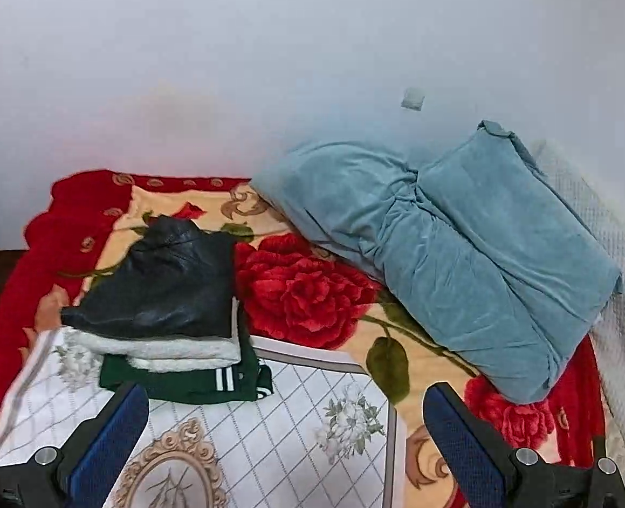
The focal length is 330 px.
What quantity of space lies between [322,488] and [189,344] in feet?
1.186

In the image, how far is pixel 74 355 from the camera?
57.5 cm

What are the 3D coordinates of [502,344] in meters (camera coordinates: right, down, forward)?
(0.488, 0.213, 0.725)

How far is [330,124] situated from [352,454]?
1019 millimetres

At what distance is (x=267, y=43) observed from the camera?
0.899 m

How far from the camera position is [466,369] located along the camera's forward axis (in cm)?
75.8

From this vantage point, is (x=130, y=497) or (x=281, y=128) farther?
(x=281, y=128)

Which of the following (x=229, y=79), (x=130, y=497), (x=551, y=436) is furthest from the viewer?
(x=229, y=79)

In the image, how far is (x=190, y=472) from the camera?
1.548 ft

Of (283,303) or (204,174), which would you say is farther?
(204,174)

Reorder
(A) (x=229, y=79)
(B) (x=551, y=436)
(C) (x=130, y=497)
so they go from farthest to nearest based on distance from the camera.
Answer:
(A) (x=229, y=79), (B) (x=551, y=436), (C) (x=130, y=497)

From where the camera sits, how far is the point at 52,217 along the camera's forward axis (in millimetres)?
857

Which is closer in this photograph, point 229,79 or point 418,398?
point 418,398

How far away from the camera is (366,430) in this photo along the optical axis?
600mm

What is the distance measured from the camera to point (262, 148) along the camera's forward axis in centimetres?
115.6

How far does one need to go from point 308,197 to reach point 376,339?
1.323ft

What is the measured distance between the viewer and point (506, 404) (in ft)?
2.278

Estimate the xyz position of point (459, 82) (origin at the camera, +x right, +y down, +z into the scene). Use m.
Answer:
(0.554, -0.647, 1.042)

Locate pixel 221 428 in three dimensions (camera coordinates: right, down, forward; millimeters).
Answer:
(-169, 329, 554)

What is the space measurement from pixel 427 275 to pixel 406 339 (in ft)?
0.546

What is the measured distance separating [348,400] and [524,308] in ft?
1.720

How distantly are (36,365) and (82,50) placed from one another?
97.8 centimetres

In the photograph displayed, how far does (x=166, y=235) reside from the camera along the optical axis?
1.973 ft
